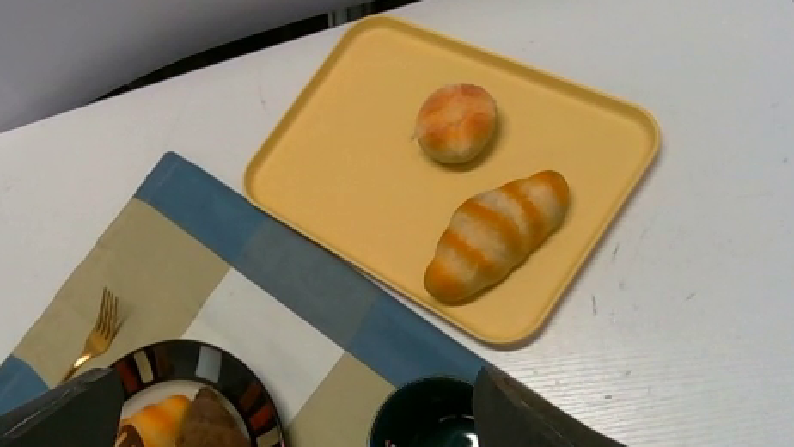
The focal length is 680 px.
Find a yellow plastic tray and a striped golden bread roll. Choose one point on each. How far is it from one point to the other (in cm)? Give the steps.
Yellow plastic tray: pixel (341, 172), depth ≈ 60.2 cm
Striped golden bread roll: pixel (500, 226), depth ≈ 49.4 cm
Difference across the image ≈ 13.0 cm
Depth difference = 60.2 - 49.4 = 10.8 cm
Distance = √(difference across the image² + depth difference²) = √(13.0² + 10.8²) = 16.9 cm
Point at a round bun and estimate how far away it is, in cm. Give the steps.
Position in the image: (458, 117)
Edges: (416, 124), (495, 124)
Size in the image = 495 - 416 = 79 px
Physical size ≈ 6.3 cm
Distance = focal length · physical size / size in the image = 680 · 6.3 / 79 = 54.2 cm
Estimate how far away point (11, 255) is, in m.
0.719
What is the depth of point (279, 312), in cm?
57.5
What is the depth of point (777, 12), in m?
0.511
